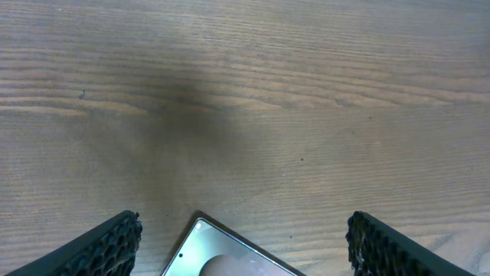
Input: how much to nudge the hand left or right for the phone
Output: left by 1.2 inches
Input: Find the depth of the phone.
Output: 9.4 inches
